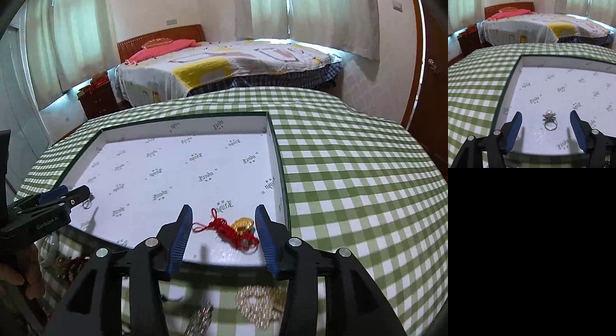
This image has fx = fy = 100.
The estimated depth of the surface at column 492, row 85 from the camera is 21.2 centimetres.
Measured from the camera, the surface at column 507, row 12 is 153.6 centimetres away.
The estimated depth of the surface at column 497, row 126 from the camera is 11.8 centimetres.
